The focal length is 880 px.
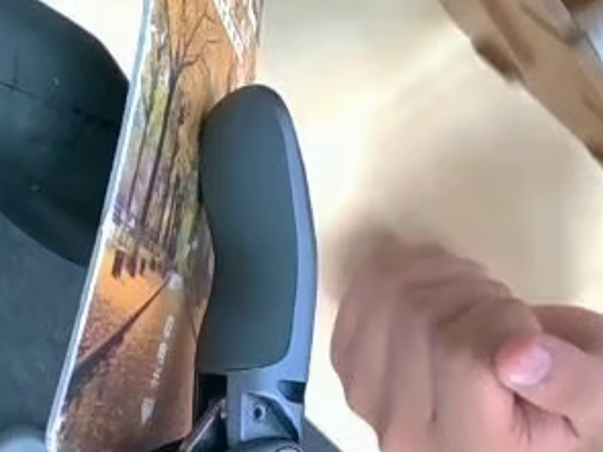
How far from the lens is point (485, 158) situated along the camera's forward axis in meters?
0.35

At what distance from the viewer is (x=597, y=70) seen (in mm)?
193

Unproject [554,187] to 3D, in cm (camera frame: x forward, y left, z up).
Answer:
(37.0, -10.0, 1.5)

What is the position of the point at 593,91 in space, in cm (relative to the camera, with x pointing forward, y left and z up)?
(20.0, -6.1, 2.8)

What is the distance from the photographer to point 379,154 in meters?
0.33

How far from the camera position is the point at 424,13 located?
31.1 centimetres

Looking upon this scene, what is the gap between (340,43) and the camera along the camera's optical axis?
30.7 centimetres

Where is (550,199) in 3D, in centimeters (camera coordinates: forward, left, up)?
(37.3, -9.9, 1.0)

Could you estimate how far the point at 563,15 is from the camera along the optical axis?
7.38 inches

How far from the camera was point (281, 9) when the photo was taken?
29.3 centimetres

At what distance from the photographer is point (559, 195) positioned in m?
0.37

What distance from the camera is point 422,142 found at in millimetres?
338
